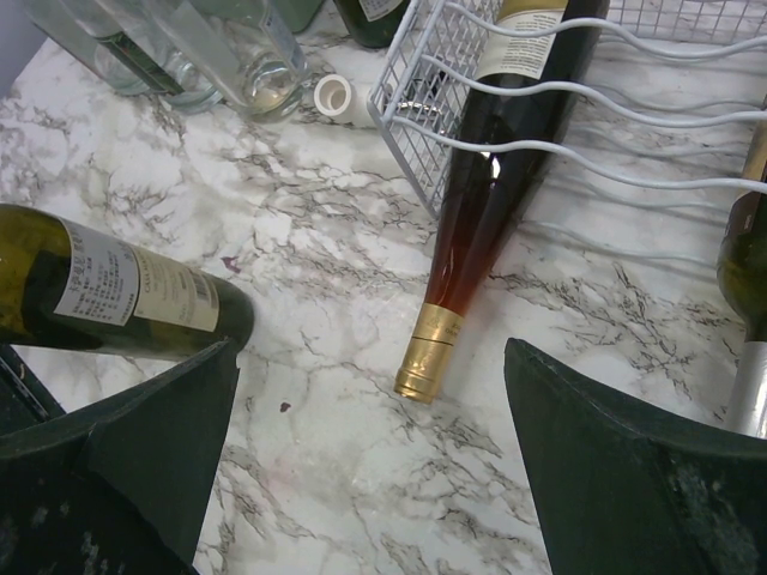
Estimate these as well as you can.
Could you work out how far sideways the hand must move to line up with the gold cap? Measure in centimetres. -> 3.9 centimeters right
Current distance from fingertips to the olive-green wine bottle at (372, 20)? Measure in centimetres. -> 37.7 centimeters
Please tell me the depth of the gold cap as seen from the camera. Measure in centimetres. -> 30.5 centimeters
